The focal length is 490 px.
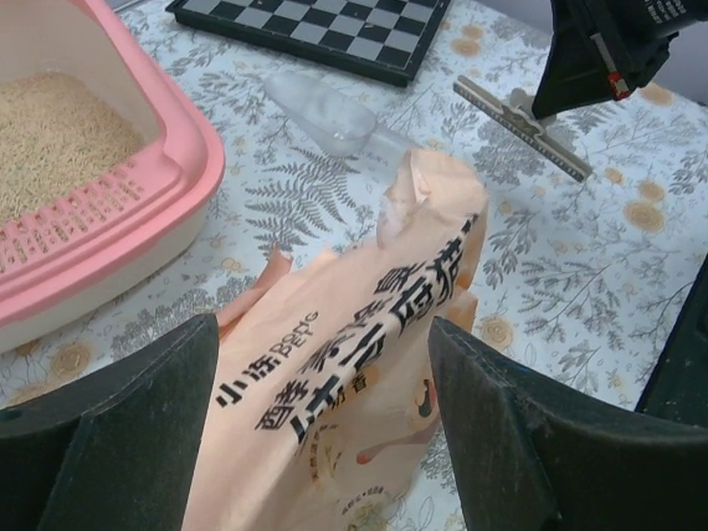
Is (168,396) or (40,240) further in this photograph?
(40,240)

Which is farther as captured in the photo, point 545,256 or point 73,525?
point 545,256

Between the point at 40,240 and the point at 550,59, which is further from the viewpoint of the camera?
the point at 550,59

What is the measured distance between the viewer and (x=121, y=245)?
31.4 centimetres

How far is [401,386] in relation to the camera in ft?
0.726

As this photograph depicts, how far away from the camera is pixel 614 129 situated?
0.570 m

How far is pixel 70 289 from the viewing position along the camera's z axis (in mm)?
297

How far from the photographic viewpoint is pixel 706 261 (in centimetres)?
47.4

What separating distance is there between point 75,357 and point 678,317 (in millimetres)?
500

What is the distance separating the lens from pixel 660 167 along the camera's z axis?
1.782 ft

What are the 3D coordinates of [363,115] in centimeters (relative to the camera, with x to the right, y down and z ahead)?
(0.9, -14.6, 47.6)

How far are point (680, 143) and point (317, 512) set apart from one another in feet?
1.920

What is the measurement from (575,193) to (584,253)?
0.247 feet

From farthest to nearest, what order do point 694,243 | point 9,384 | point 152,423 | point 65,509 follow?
point 694,243 > point 9,384 > point 152,423 > point 65,509

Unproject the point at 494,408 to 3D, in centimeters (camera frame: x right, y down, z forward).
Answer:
(2.7, 2.7, 9.5)

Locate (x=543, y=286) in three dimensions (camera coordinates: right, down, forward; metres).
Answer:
(0.166, 0.019, 0.436)

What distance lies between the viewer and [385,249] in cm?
25.6

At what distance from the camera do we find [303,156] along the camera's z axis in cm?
49.4

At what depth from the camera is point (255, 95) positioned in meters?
0.539

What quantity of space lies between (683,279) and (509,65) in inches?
12.90

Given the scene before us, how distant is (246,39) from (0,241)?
39.6cm

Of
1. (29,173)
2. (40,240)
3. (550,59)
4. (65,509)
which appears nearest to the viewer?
(65,509)

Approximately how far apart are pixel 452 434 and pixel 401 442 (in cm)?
13.3
